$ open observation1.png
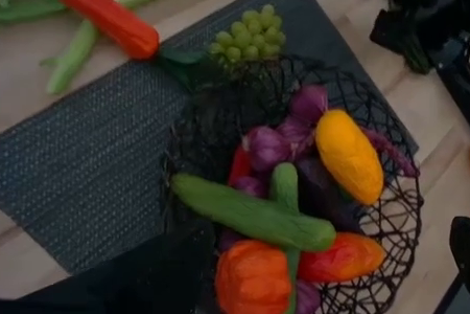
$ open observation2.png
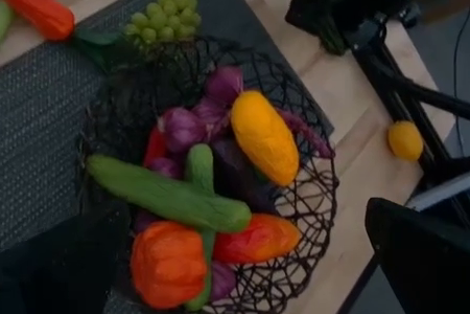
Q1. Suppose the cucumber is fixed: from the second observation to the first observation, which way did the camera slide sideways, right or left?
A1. left

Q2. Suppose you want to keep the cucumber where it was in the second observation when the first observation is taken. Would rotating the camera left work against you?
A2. yes

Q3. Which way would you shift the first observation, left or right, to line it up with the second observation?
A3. left

